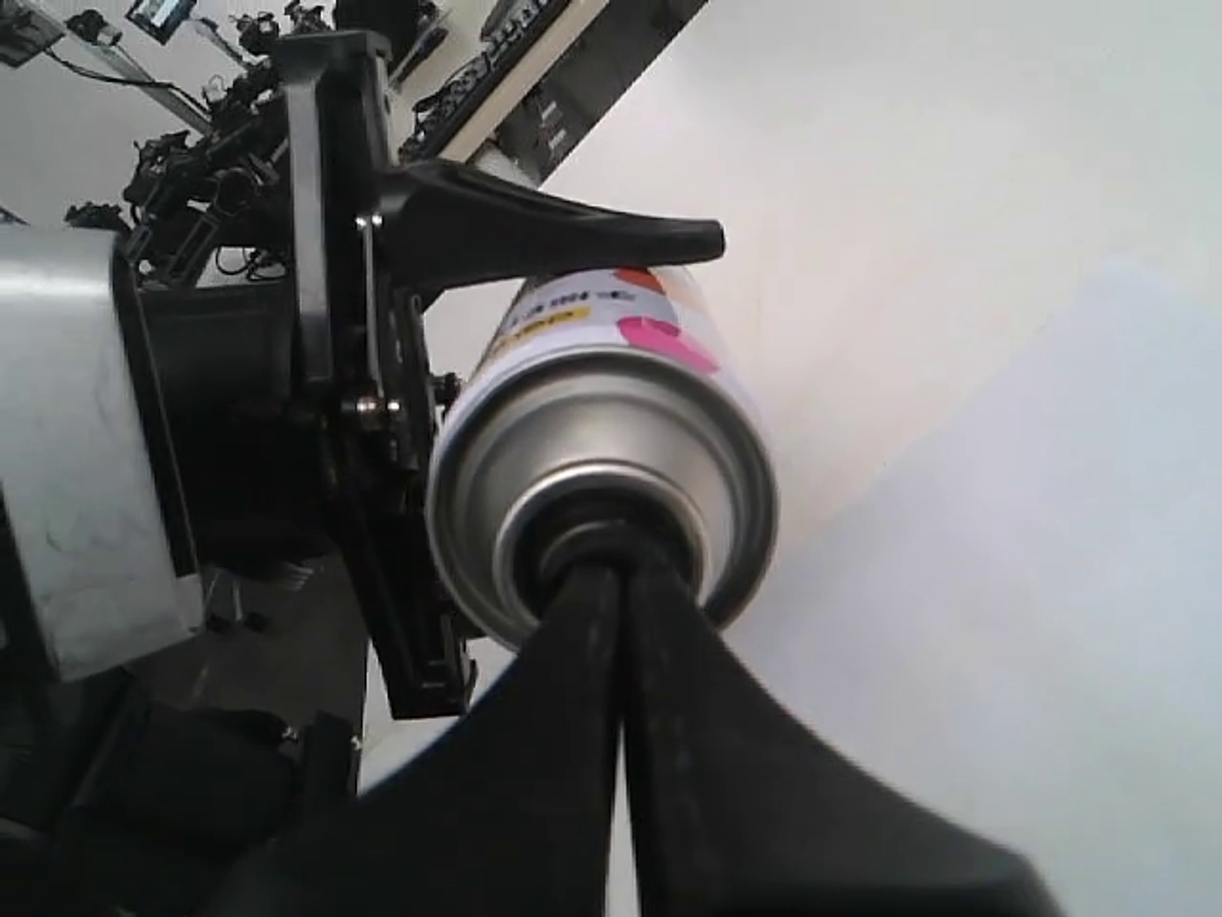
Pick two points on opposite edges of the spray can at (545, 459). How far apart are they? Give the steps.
Actual size: about 4.8 cm
Opposite edges: (430, 471), (760, 437)
Size in pixels = sqrt((760 - 430)^2 + (471 - 437)^2) = 332 px
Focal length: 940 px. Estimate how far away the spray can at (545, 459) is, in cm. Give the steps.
Distance = focal length * actual size / size in pixels = 940 * 4.8 / 332 = 13.6 cm
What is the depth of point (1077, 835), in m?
0.234
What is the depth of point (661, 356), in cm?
13.4
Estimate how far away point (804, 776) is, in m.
0.069
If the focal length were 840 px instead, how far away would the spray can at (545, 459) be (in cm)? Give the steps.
Distance = focal length * actual size / size in pixels = 840 * 4.8 / 332 = 12.1 cm
